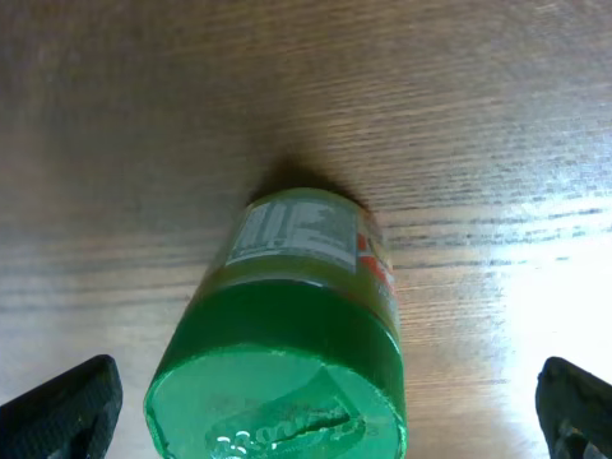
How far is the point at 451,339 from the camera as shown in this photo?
189 mm

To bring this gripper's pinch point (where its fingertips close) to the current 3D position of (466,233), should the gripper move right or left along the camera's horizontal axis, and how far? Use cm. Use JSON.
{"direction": "right", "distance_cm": 6.0}

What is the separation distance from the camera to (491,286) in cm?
17.2

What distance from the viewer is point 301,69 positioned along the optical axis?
13.8 cm

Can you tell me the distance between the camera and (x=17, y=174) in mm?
171

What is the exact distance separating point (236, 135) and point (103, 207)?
0.219 ft

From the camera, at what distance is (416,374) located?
20.2 centimetres

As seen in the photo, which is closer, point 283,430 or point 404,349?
point 283,430

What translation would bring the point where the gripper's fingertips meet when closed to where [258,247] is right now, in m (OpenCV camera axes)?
(-0.018, -0.029, 0.026)

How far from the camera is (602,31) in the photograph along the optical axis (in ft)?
0.400

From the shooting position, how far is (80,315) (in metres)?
0.207

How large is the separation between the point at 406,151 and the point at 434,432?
163mm

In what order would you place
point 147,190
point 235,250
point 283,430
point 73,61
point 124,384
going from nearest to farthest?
1. point 283,430
2. point 235,250
3. point 73,61
4. point 147,190
5. point 124,384

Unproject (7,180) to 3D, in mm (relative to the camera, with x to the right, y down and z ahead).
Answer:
(-122, -20, 173)

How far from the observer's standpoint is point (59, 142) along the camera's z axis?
162 millimetres

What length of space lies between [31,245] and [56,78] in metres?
0.080

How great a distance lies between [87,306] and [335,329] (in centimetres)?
15.6

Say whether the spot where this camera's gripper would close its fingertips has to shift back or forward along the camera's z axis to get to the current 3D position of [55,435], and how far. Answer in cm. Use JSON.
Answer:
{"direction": "back", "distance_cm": 1.9}

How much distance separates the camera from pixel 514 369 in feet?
0.637

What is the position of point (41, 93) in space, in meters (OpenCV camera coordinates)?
(-0.096, -0.049, 0.153)

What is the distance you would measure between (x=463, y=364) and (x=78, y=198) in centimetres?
18.8

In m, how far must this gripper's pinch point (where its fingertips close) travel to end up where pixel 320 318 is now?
0.014

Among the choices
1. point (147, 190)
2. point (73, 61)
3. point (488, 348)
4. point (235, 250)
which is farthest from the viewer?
point (488, 348)

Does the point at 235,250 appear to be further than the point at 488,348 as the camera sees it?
No

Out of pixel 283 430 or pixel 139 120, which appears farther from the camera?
pixel 139 120

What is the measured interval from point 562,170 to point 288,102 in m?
0.101

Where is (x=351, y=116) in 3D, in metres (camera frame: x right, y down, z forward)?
(0.016, -0.039, 0.144)
